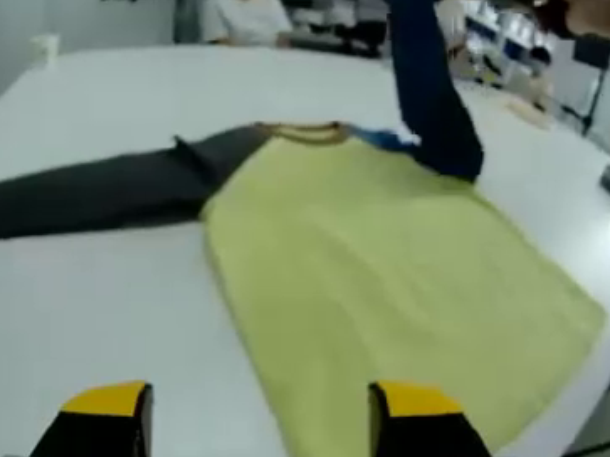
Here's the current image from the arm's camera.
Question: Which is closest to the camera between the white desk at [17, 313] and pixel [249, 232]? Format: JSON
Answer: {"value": "white desk at [17, 313]"}

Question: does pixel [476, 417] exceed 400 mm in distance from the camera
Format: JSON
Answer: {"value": false}

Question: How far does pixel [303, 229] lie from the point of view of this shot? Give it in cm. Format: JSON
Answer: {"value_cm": 30.5}

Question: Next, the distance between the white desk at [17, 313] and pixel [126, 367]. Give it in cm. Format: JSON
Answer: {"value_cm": 10.2}

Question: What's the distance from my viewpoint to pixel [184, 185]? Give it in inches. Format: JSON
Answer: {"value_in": 13.0}

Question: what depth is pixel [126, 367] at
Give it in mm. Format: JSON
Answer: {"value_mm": 183}

